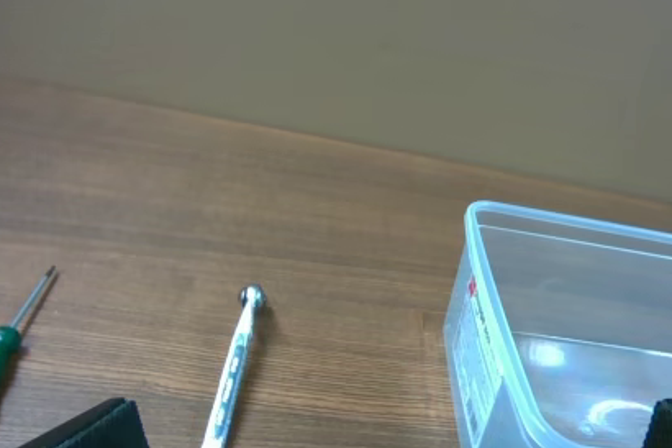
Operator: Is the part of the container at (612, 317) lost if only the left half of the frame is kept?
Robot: yes
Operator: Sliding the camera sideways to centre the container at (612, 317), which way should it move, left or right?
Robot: right
